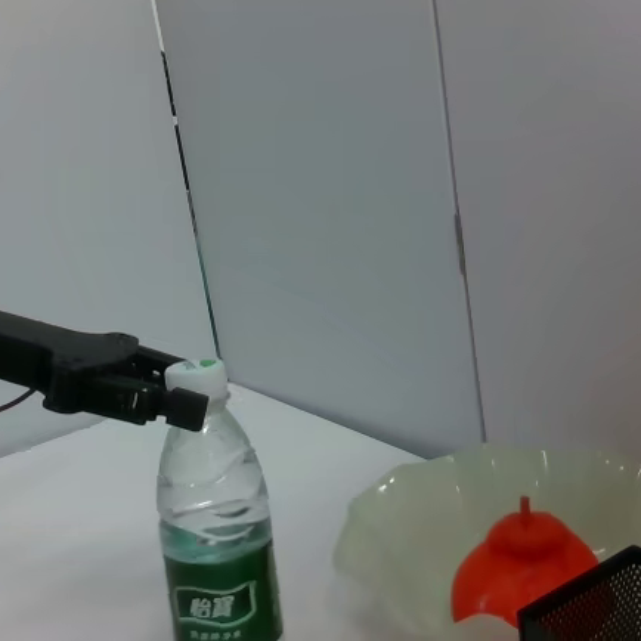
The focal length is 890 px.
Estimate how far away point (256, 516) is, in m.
0.46
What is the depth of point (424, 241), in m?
0.71
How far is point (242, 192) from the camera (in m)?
0.92
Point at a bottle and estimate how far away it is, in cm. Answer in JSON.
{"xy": [217, 522], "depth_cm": 44.5}
